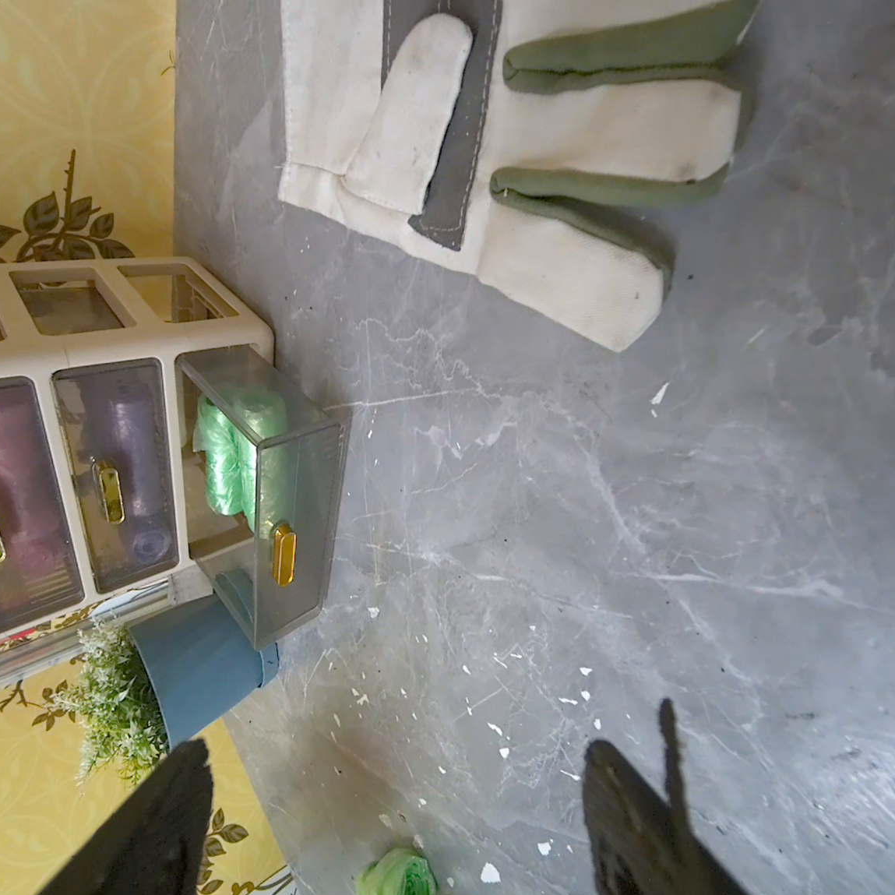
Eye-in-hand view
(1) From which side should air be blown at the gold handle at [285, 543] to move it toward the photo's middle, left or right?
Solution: Left.
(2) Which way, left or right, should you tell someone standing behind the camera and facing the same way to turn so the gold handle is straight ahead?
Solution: Left.
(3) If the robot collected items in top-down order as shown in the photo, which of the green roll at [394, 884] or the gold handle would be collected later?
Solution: The green roll.
